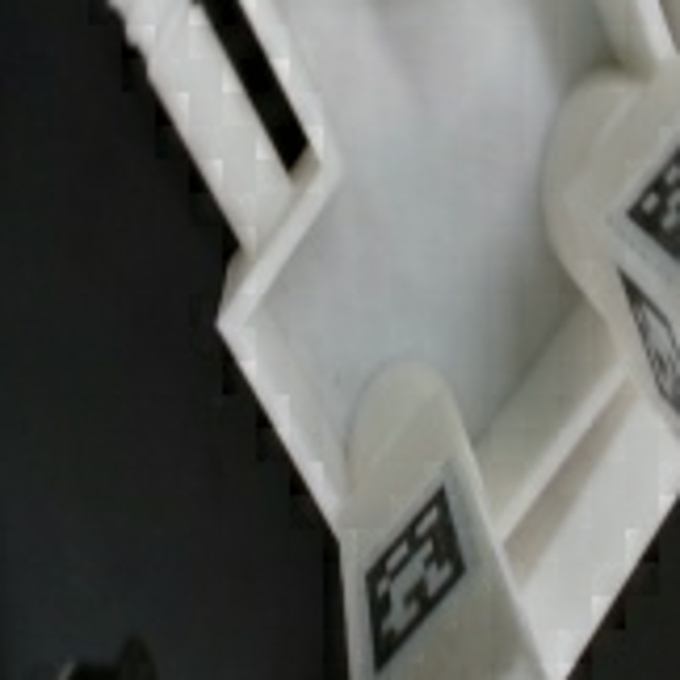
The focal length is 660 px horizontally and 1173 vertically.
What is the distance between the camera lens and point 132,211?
17.4 centimetres

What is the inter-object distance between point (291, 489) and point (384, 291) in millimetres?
42

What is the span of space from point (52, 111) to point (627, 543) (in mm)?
157

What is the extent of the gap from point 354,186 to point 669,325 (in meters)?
0.08

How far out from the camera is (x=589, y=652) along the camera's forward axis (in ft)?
0.68

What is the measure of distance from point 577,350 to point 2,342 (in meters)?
0.15

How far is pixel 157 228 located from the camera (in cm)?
17.5

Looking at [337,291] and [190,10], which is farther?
[337,291]

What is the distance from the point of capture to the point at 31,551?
0.19 meters

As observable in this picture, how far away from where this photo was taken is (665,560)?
203 mm

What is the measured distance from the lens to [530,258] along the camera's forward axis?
0.18m

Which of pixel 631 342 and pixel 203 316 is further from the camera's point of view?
pixel 203 316

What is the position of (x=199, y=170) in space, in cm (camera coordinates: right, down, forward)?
(-3.5, -2.4, 17.2)

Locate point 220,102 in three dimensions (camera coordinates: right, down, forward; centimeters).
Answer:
(-2.7, -3.0, 15.3)

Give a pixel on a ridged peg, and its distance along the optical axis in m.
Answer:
(182, 52), 0.150 m

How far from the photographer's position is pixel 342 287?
18.0 cm

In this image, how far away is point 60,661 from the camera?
7.70 inches

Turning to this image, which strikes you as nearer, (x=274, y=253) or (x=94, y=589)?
(x=274, y=253)
